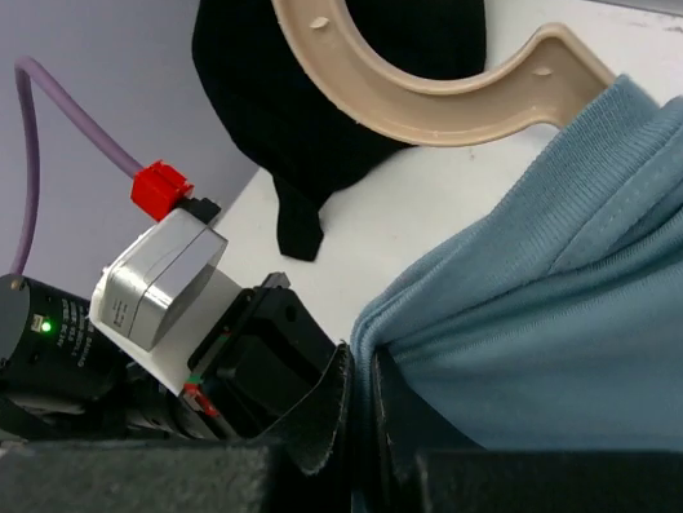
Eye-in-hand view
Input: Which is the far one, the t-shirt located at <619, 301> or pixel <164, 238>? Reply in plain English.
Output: Between the t-shirt located at <619, 301> and pixel <164, 238>, the one lying at greater depth is pixel <164, 238>.
